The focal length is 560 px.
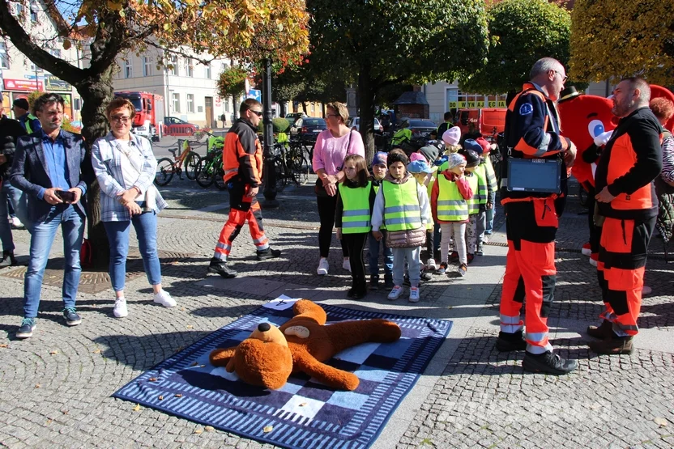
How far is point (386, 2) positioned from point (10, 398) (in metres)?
8.88

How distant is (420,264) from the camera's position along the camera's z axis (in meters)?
5.73

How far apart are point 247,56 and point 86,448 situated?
542 cm

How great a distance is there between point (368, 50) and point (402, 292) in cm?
644

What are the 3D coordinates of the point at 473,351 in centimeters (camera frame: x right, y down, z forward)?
(102, 95, 422)

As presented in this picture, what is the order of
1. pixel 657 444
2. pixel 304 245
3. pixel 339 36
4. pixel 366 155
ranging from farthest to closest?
pixel 366 155, pixel 339 36, pixel 304 245, pixel 657 444

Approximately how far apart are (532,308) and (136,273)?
4411 millimetres

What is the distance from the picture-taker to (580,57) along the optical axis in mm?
11570

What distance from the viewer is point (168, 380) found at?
3.78m

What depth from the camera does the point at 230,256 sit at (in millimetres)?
7148

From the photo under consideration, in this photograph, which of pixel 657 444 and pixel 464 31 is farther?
pixel 464 31

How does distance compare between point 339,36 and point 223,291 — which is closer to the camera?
point 223,291

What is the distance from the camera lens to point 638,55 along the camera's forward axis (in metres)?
10.3

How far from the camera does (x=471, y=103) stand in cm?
3509

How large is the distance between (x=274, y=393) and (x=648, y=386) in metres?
2.43

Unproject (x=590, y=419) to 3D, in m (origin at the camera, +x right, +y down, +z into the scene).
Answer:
(1.47, 1.14, 3.28)

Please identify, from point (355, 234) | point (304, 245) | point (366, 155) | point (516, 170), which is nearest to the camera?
point (516, 170)

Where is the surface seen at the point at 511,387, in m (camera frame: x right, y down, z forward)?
(1.13, 1.06, 3.65)

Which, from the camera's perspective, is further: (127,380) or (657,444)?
(127,380)

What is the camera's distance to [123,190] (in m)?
4.79

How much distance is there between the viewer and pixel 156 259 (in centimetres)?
520

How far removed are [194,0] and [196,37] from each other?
132cm

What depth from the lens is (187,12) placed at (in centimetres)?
519
